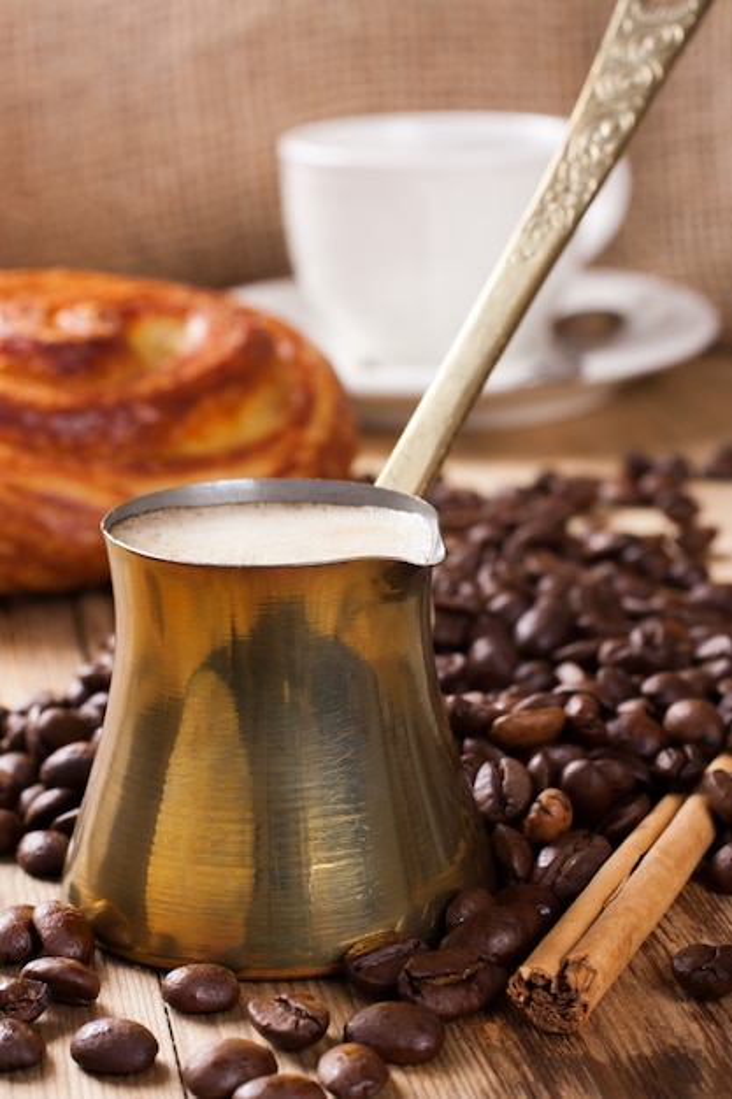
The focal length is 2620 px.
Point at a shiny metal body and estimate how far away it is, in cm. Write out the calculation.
Pixel: (271, 755)
Edge pixels: (253, 973), (295, 481)
Apparent span = √((295 - 253)² + (973 - 481)²) = 494 px
Physical span ≈ 7.4 cm
Distance from the camera = focal length · physical span / apparent span = 2620 · 7.4 / 494 = 39.2 cm
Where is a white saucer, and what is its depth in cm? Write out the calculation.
Pixel: (516, 385)
Edge pixels: (239, 297), (713, 339)
Apparent span = √((713 - 239)² + (339 - 297)²) = 476 px
Physical span ≈ 12.9 cm
Distance from the camera = focal length · physical span / apparent span = 2620 · 12.9 / 476 = 71.0 cm
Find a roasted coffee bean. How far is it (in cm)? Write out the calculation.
Pixel: (452, 982)
Edge pixels: (399, 980), (506, 980)
Apparent span = 506 - 399 = 107 px
Physical span ≈ 1.6 cm
Distance from the camera = focal length · physical span / apparent span = 2620 · 1.6 / 107 = 39.2 cm
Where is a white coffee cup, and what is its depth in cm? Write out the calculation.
Pixel: (422, 227)
Edge pixels: (288, 248), (629, 192)
Apparent span = √((629 - 288)² + (248 - 192)²) = 346 px
Physical span ≈ 9.0 cm
Distance from the camera = focal length · physical span / apparent span = 2620 · 9.0 / 346 = 68.2 cm
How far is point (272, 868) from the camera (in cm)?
39.1
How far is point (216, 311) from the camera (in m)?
0.61
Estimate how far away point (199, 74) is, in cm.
78.8
